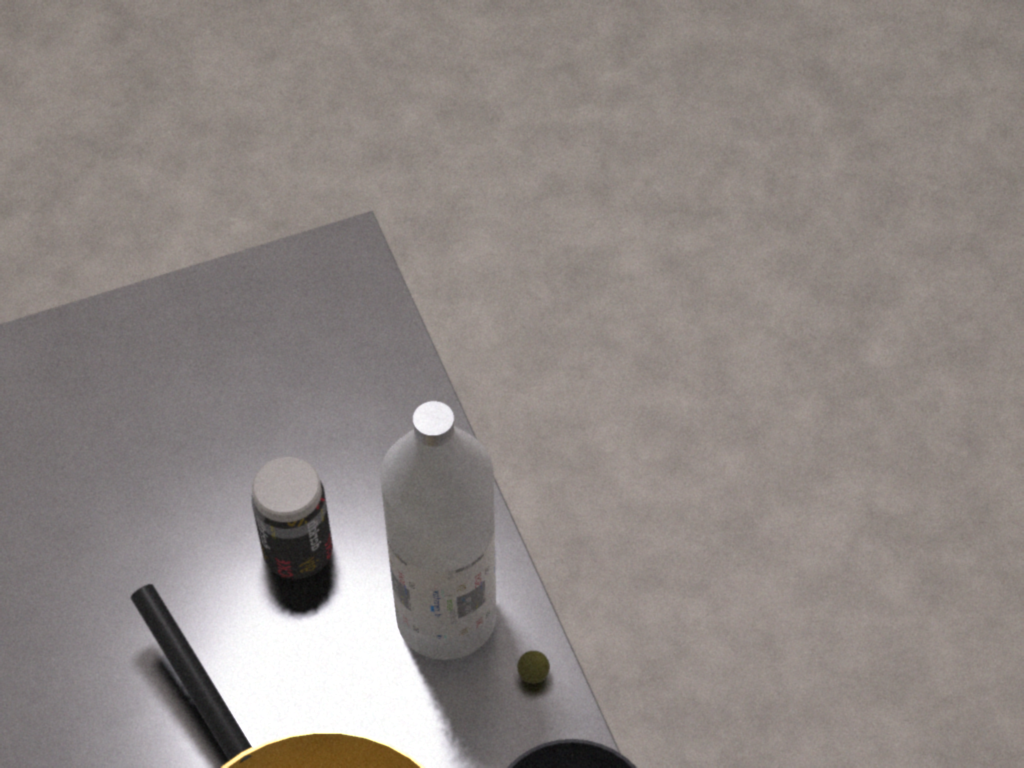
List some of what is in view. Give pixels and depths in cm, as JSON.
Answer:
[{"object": "jar", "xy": [291, 517], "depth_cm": 168.5}]

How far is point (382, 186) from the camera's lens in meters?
2.908

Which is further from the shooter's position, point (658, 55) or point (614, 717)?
point (658, 55)

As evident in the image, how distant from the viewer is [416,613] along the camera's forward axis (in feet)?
5.480

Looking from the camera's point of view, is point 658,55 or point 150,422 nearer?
point 150,422

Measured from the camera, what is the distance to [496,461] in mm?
2644

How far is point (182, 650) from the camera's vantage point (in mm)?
1664

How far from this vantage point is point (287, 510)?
5.516ft

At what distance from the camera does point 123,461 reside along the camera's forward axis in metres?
1.842

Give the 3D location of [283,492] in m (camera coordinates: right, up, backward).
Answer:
(-0.192, -0.091, -1.691)

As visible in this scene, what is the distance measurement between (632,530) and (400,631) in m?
0.887

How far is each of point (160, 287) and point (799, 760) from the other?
3.227ft

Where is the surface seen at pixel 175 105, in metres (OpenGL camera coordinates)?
(-0.501, 0.414, -2.996)

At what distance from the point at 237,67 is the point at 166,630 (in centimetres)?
153.5

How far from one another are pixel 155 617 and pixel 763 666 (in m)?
1.016

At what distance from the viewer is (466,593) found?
164.0 centimetres

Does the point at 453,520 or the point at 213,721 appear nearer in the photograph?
the point at 453,520

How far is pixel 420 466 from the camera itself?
4.973ft
